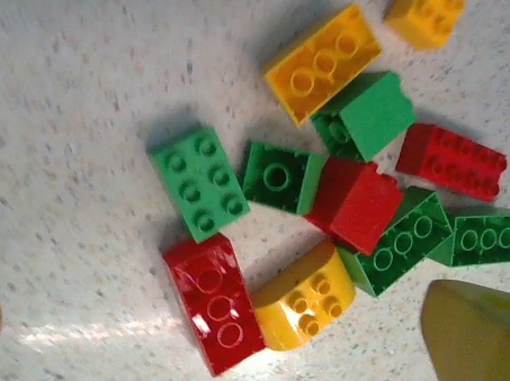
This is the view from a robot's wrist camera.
The depth of the red brick seen at (215, 306) is 8.4 inches.
The depth of the domed yellow brick seen at (306, 295) is 9.1 inches.
The real-world width of the red brick seen at (215, 306) is close to 1.2 inches.
The span of the red brick seen at (215, 306) along its longest direction is 2.6 inches.
